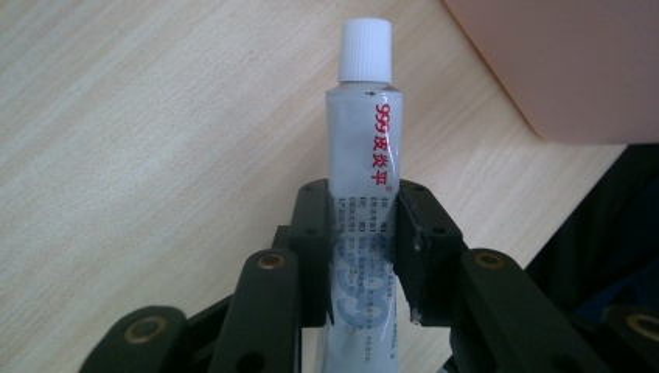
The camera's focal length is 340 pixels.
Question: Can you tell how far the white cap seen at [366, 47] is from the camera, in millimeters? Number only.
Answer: 91

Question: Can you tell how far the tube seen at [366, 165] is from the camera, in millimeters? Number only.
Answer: 94

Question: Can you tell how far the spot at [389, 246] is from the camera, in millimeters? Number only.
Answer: 96

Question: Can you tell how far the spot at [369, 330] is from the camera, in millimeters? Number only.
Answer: 95

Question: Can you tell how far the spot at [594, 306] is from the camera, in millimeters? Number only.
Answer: 270

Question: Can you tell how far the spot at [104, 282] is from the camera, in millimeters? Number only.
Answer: 130

